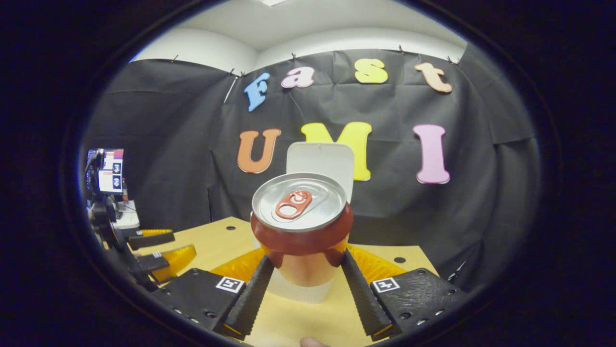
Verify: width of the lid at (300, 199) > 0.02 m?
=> yes
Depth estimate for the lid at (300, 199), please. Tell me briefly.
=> The estimated depth of the lid at (300, 199) from the camera is 0.09 m.
